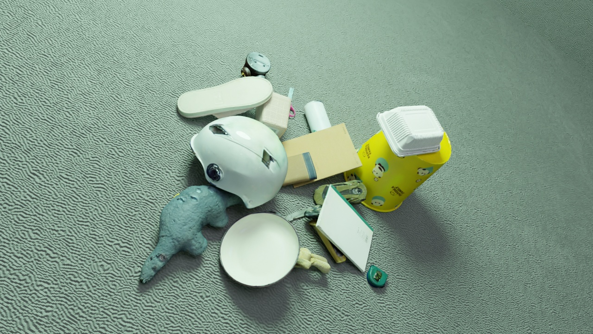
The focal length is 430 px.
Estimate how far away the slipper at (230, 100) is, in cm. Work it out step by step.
Edge pixels: (178, 112), (272, 87)
Physical size across the line of sight ≈ 27.7 cm
Apparent size = sqrt((272 - 178)^2 + (112 - 87)^2) = 97 px
Distance from the camera = focal length * physical size / apparent size = 430 * 27.7 / 97 = 122.8 cm
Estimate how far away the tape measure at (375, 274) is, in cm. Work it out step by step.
Edge pixels: (367, 272), (385, 282)
Physical size across the line of sight ≈ 5.8 cm
Apparent size = sqrt((385 - 367)^2 + (282 - 272)^2) = 21 px
Distance from the camera = focal length * physical size / apparent size = 430 * 5.8 / 21 = 118.8 cm
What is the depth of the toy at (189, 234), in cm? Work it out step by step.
Edge pixels: (218, 188), (140, 281)
Physical size across the line of sight ≈ 28.5 cm
Apparent size = sqrt((218 - 140)^2 + (281 - 188)^2) = 121 px
Distance from the camera = focal length * physical size / apparent size = 430 * 28.5 / 121 = 101.3 cm
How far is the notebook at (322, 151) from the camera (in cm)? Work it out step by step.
Edge pixels: (283, 185), (360, 160)
Physical size across the line of sight ≈ 23.9 cm
Apparent size = sqrt((360 - 283)^2 + (185 - 160)^2) = 81 px
Distance from the camera = focal length * physical size / apparent size = 430 * 23.9 / 81 = 126.9 cm
